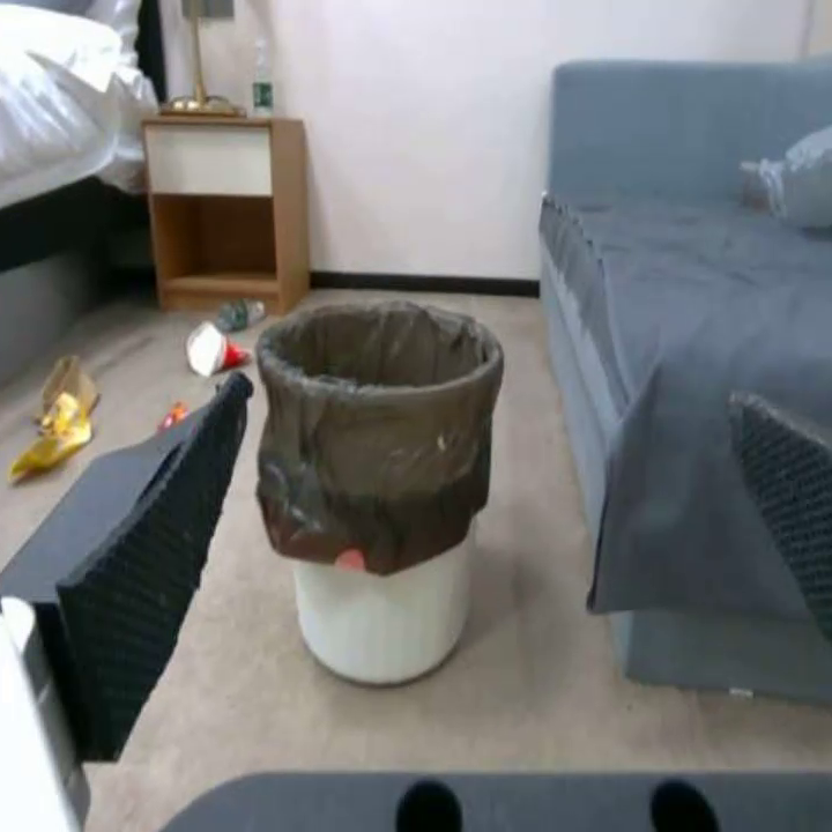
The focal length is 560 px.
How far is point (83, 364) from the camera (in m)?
1.28
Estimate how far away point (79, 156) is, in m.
1.29
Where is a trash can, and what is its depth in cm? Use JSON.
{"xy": [374, 458], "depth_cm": 49.0}
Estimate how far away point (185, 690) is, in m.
0.56
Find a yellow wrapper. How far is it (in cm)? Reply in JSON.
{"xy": [66, 425], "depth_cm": 96.9}
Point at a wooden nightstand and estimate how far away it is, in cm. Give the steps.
Pixel: (228, 177)
Endpoints: (151, 217), (307, 212)
Span in pixels = √((307 - 151)² + (217 - 212)²) = 156 px
True span ≈ 44.0 cm
Distance = focal length · true span / span in pixels = 560 · 44.0 / 156 = 157.9 cm
